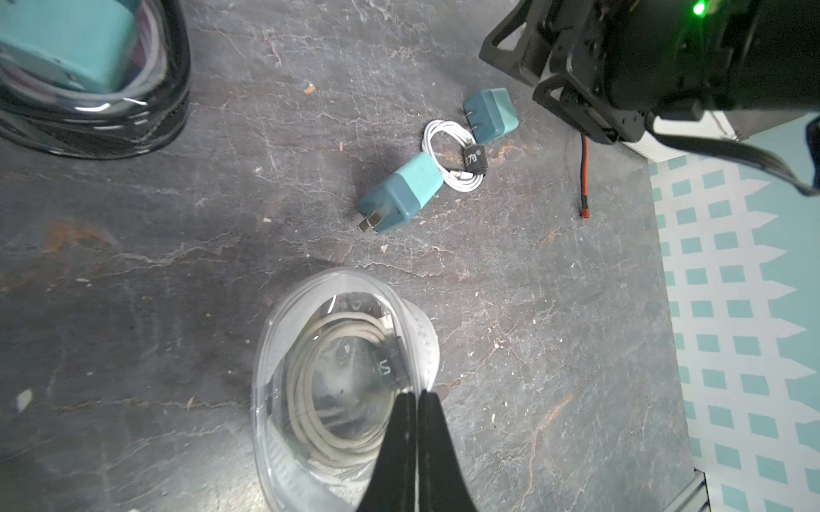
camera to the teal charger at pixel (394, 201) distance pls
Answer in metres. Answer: 0.170m
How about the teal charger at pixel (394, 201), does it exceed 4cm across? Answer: No
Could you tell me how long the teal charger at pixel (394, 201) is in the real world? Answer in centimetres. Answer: 6.4cm
